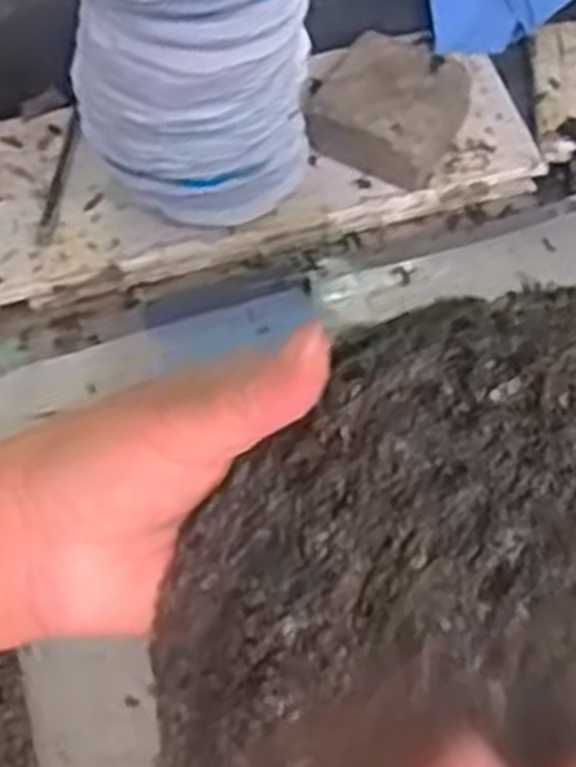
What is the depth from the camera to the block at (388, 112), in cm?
86.4
